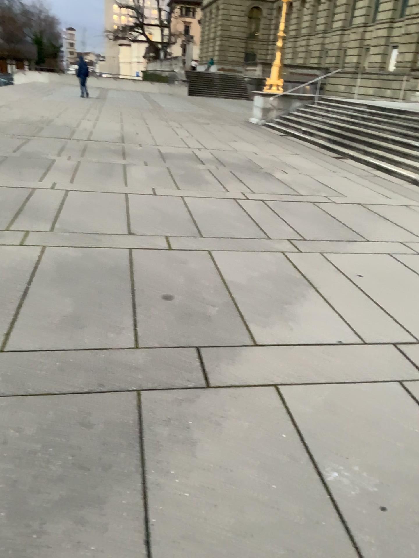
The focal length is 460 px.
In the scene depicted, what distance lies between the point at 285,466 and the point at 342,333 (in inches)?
52.9

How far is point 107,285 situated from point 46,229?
56.8 inches

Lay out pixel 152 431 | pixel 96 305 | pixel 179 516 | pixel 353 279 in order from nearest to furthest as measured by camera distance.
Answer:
pixel 179 516 → pixel 152 431 → pixel 96 305 → pixel 353 279

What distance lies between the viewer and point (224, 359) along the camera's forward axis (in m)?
2.73

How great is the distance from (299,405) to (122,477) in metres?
0.98

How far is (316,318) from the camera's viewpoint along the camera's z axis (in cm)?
330

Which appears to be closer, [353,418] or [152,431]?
[152,431]

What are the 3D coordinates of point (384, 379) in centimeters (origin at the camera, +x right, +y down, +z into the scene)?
(102, 62, 268)

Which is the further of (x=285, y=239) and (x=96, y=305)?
(x=285, y=239)

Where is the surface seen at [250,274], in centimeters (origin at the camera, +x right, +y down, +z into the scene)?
(36, 1, 394)

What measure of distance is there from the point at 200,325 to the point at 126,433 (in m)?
1.11

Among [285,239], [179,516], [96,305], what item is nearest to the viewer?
[179,516]

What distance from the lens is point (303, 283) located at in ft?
12.7

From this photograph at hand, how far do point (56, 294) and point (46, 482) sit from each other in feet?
5.52

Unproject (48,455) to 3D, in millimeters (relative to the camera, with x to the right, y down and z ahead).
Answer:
(-670, 762, 1928)

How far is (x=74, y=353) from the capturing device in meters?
2.65

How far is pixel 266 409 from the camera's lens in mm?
2334

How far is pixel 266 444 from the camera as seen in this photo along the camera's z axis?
83.0 inches

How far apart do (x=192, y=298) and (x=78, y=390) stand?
127 centimetres

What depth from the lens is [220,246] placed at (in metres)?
4.52

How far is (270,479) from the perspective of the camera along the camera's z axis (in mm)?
1923

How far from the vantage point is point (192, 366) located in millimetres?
2637
